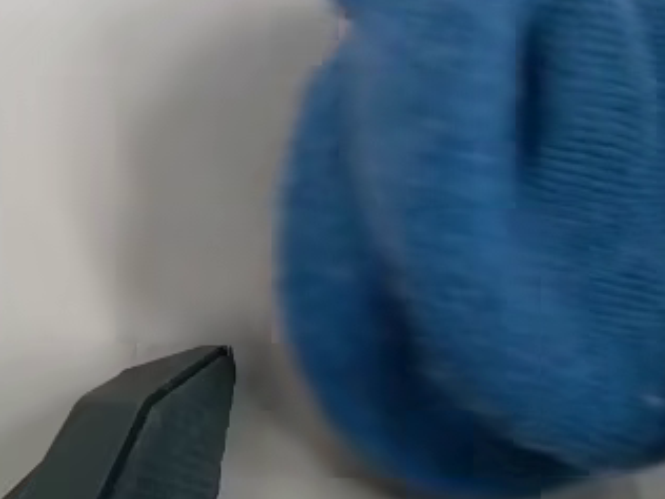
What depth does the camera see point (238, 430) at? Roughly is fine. Around 10 centimetres.
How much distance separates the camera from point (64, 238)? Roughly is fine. Around 11 centimetres.
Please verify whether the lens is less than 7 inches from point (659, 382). Yes.
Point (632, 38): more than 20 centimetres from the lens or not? No.
